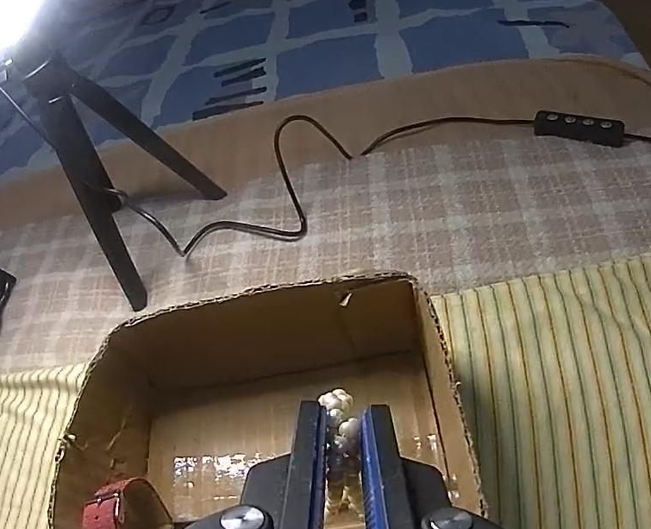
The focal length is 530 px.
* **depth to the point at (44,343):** 35.6 centimeters
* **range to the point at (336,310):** 25.0 centimeters
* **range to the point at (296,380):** 27.7 centimeters
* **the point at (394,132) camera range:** 40.6 centimeters
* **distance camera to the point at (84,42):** 86.2 centimeters
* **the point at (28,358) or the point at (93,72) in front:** the point at (28,358)
